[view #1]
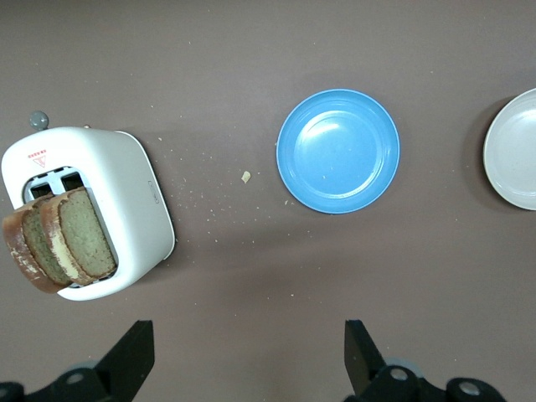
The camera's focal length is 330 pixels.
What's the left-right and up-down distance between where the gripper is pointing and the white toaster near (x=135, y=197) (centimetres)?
17.9 to the left, 4.7 up
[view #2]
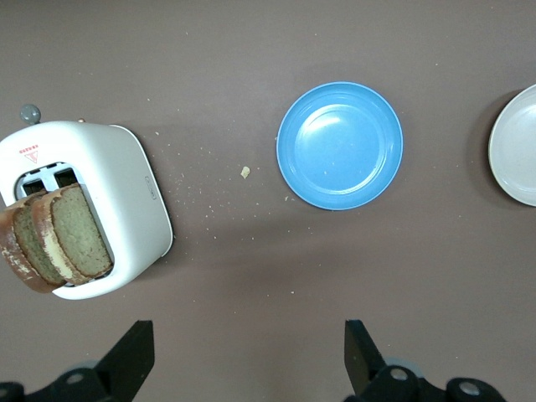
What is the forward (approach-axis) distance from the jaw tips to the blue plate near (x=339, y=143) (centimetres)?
36.9
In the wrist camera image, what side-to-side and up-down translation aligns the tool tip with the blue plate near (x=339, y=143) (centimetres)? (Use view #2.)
12.0 to the right, 12.8 up
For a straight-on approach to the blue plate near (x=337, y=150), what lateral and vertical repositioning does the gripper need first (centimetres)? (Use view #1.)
11.9 to the right, 11.7 up
